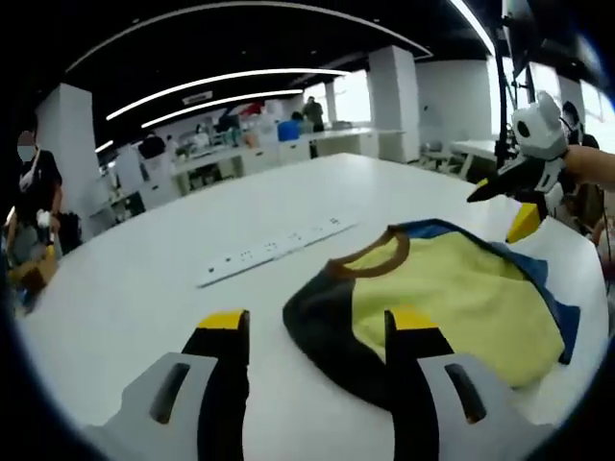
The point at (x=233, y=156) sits 1.913 m from the camera.
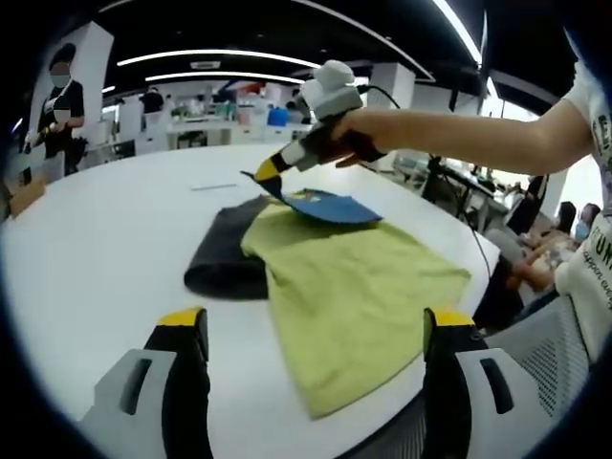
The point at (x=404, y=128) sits 0.206 m from the camera.
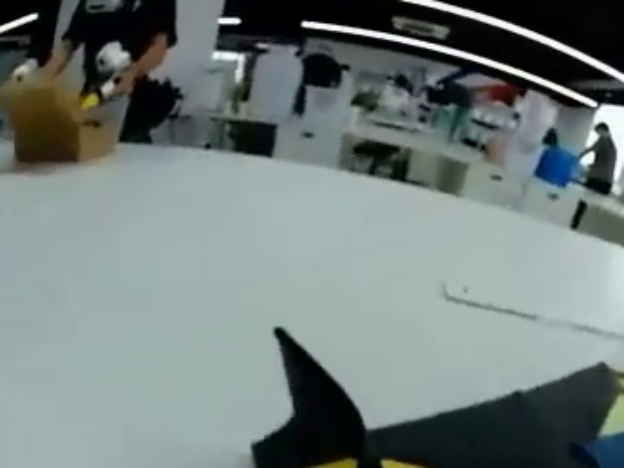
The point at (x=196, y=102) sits 2.383 m from the camera.
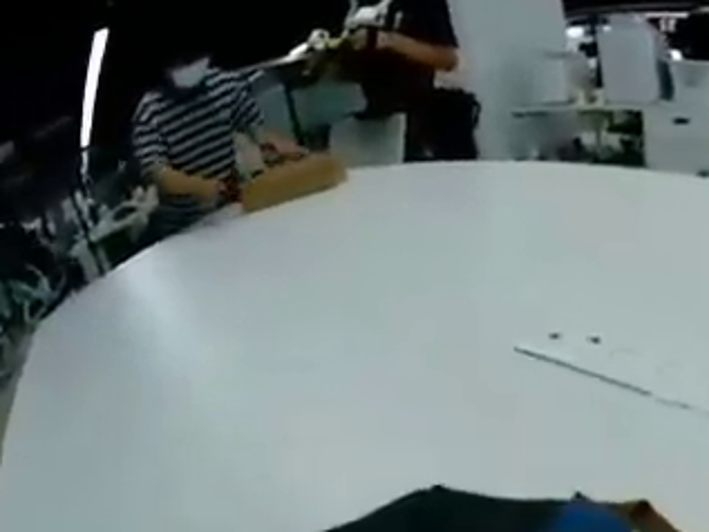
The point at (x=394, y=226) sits 0.802 m from the camera.
